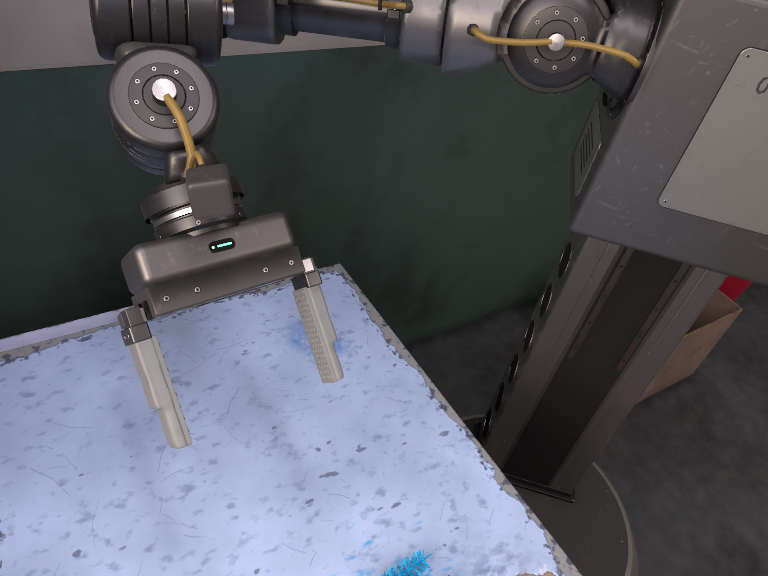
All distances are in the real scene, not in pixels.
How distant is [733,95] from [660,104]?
6.0 cm

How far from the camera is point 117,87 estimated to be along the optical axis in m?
0.395

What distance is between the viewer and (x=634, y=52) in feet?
1.864

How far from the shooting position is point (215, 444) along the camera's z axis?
683mm

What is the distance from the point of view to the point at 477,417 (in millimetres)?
1437

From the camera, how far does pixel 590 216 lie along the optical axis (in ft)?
2.213

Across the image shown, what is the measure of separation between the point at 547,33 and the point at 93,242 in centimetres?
86.1

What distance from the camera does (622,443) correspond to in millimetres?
1780

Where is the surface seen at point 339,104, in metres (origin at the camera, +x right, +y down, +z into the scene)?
(-0.085, -0.350, 1.189)

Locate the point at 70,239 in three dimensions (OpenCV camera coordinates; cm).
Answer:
(-54.0, -8.3, 107.4)

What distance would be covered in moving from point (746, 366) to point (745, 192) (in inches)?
69.65

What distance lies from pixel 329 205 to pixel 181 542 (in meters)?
0.866

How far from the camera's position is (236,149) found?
113.3 centimetres

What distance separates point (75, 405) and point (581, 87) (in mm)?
1349

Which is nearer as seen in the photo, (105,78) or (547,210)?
(105,78)

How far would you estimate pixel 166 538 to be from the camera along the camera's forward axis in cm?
60.0

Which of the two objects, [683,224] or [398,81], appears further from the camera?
[398,81]

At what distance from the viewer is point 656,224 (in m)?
0.663

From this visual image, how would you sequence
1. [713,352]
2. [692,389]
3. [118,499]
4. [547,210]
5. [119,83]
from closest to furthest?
[119,83] → [118,499] → [547,210] → [692,389] → [713,352]

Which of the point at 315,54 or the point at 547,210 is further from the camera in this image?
the point at 547,210

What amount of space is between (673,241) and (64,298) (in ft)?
3.342

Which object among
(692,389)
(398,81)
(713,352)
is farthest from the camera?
(713,352)

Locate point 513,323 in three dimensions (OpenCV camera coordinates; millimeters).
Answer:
(430, 118, 2074)
